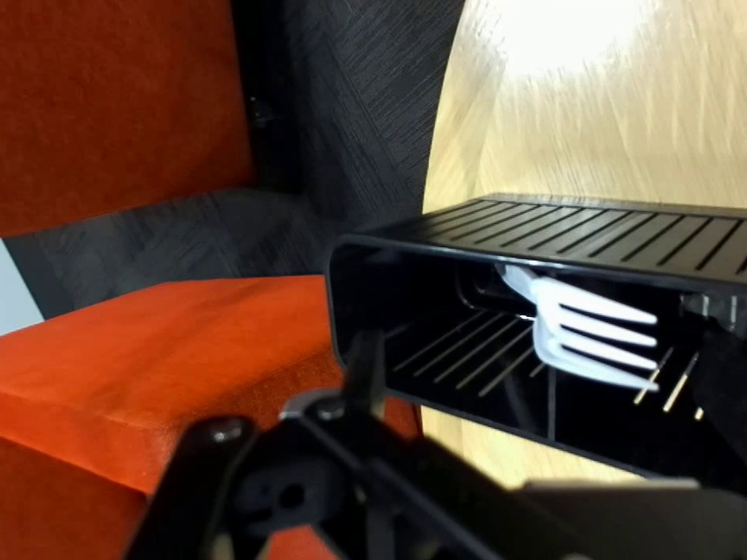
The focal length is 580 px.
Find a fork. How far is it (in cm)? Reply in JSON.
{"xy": [551, 317], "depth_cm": 16.1}
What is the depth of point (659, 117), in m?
0.235
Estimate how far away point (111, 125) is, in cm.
81.1
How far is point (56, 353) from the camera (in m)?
0.809
